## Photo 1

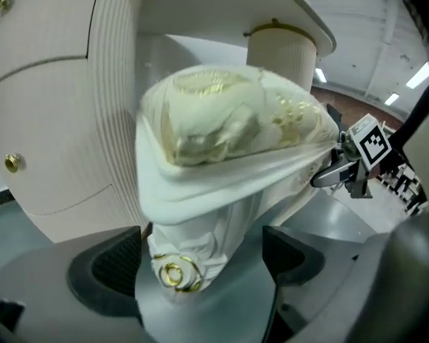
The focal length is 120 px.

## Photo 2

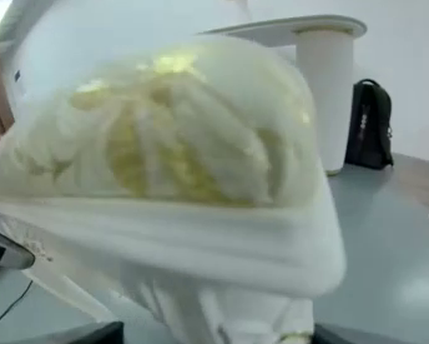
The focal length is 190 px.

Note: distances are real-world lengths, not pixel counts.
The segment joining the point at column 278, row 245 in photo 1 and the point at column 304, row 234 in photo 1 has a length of 20 mm.
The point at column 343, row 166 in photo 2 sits 1049 mm from the camera.
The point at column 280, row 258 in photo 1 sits 71 mm from the camera.
